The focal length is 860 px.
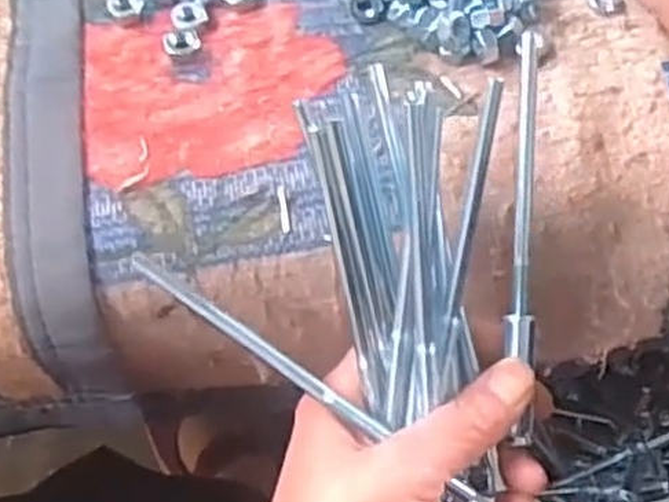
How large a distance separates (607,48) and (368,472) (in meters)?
0.20

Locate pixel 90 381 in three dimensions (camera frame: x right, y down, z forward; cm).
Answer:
(-9.3, 5.1, 34.7)

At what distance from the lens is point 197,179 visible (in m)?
0.34

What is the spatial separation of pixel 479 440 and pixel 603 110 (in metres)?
0.14

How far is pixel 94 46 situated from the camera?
1.197 ft

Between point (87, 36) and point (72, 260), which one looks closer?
point (72, 260)

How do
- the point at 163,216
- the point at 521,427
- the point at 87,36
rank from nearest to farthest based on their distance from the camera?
the point at 521,427
the point at 163,216
the point at 87,36

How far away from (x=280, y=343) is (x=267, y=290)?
0.076 feet

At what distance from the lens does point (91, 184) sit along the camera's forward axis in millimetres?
337

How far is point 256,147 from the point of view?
0.34 meters

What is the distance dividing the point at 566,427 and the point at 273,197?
369mm

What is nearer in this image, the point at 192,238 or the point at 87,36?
the point at 192,238

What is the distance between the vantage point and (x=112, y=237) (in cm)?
32.9

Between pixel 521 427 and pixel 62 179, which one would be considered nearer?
pixel 521 427

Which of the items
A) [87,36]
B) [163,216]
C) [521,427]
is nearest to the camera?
[521,427]

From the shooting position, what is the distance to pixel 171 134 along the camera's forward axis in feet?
1.14

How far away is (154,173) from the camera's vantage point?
338mm

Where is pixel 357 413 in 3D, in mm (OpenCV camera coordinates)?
(8, 55, 291)

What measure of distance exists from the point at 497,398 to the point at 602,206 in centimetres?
9.1

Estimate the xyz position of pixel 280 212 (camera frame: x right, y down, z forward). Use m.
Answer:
(-0.019, -0.014, 0.328)

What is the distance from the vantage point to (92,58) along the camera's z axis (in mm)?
362

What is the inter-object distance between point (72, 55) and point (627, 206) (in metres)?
0.23

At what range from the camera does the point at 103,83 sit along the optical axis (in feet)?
1.17
